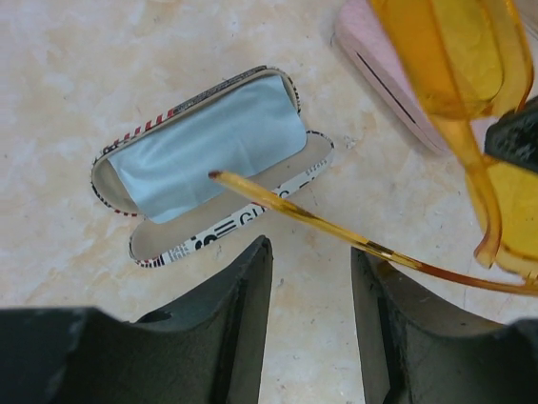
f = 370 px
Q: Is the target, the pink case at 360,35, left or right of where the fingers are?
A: Right, judging by the image.
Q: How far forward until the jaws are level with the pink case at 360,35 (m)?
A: 0.210 m ahead.
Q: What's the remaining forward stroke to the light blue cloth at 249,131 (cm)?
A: The light blue cloth at 249,131: 14.1 cm.
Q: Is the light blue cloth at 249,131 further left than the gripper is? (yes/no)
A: Yes
